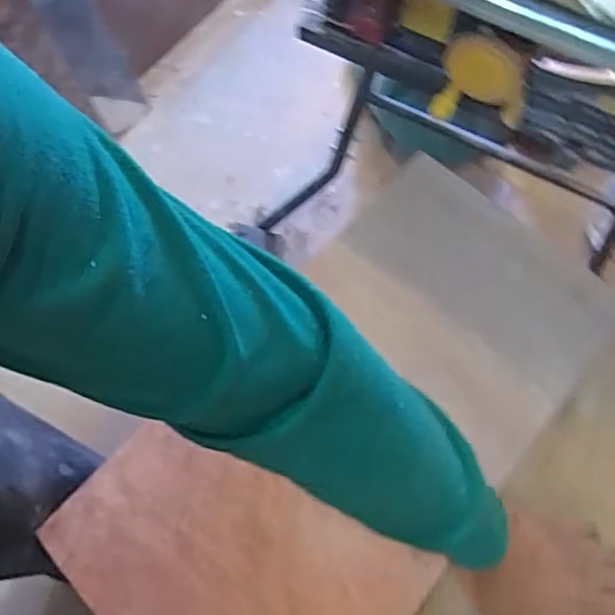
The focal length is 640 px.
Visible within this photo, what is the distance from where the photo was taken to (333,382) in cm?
35.5

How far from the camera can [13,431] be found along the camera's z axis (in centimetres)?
67.2

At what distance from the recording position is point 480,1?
59.5 centimetres

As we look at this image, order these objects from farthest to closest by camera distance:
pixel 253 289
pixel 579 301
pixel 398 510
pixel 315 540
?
pixel 579 301 > pixel 315 540 > pixel 398 510 > pixel 253 289

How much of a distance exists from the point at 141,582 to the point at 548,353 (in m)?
0.484

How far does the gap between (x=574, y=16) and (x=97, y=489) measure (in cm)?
65.2

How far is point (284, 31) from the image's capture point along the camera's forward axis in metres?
1.645

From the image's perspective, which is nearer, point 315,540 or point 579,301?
point 315,540

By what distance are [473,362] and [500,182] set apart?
2.507 ft

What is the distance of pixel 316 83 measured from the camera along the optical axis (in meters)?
1.550

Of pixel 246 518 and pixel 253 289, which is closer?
pixel 253 289

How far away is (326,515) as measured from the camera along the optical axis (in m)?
0.695

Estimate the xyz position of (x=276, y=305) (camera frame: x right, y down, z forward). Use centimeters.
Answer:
(-1.5, -0.5, 33.3)

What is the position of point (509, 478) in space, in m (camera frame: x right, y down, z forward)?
(0.207, 0.163, 0.699)

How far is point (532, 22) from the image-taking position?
577 mm

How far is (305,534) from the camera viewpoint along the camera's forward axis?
68.8 centimetres

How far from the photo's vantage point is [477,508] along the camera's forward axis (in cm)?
47.3

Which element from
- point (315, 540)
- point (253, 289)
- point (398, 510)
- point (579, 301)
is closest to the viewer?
point (253, 289)

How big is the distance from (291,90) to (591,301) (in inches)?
41.01

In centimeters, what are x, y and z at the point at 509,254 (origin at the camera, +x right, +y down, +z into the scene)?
(25.0, -7.1, 79.2)

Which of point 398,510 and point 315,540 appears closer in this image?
point 398,510

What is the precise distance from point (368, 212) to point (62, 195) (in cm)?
60.0

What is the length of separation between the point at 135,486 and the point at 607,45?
628 mm
